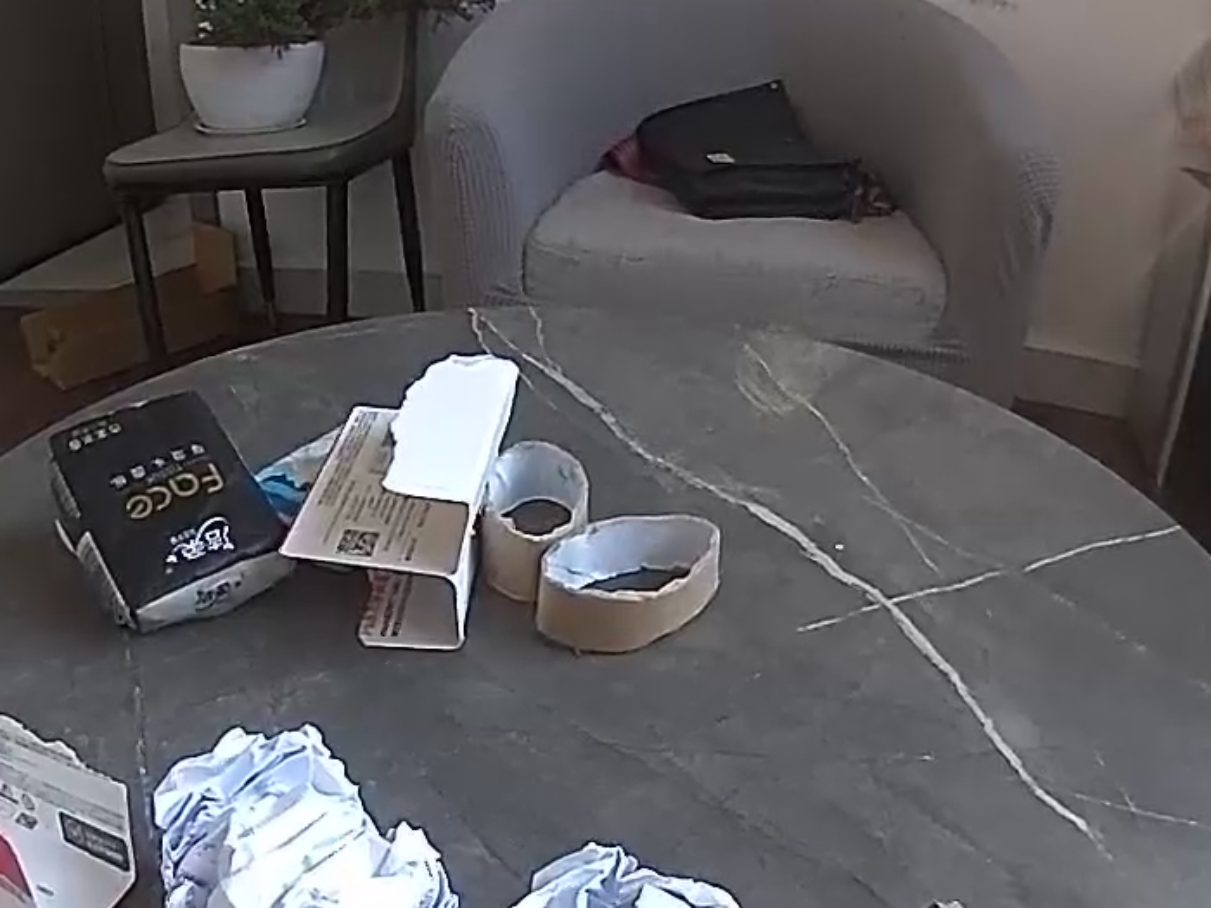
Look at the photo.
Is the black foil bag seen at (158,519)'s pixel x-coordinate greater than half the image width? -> no
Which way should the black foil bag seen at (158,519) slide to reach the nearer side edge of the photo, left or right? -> left
